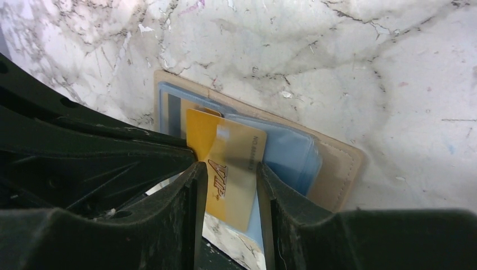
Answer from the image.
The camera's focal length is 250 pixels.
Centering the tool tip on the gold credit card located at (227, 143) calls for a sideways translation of 0.3 cm left.
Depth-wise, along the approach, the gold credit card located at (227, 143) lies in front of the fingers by 1.5 cm.
